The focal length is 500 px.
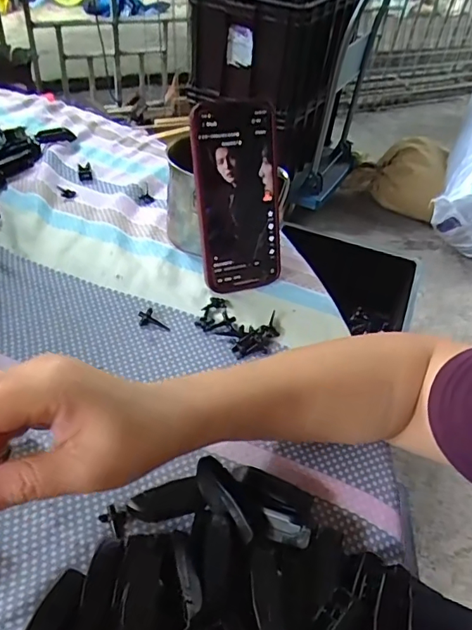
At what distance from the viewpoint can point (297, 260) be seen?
52.6cm

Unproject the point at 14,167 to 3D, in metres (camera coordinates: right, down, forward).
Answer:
(-0.265, -0.176, 0.598)

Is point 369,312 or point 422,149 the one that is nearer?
point 369,312

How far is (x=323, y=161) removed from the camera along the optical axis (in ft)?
7.48

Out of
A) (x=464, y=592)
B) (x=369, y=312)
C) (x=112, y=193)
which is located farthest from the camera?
(x=369, y=312)

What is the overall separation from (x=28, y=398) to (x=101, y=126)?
1.938 feet

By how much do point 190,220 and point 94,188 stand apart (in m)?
0.17

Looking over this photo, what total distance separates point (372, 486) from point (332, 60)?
1.95 m

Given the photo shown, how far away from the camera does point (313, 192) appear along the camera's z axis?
201.4 cm

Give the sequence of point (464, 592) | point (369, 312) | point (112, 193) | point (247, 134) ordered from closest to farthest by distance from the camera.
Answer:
point (247, 134) < point (112, 193) < point (464, 592) < point (369, 312)

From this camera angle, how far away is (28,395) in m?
0.20

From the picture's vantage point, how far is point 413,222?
7.311ft

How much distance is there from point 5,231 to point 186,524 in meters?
0.36

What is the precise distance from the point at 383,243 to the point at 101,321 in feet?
6.28

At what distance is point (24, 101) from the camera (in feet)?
2.47

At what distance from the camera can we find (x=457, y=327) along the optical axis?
69.72 inches

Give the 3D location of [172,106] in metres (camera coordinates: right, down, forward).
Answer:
(-0.348, -1.124, 2.753)

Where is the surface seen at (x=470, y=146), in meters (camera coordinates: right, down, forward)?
(0.946, -0.679, 2.087)

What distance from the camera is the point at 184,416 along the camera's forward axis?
9.53 inches

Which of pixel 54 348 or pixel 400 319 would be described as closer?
pixel 54 348

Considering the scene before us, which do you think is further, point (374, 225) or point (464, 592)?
point (374, 225)

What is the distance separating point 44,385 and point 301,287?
327 mm

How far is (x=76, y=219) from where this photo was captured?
538 mm
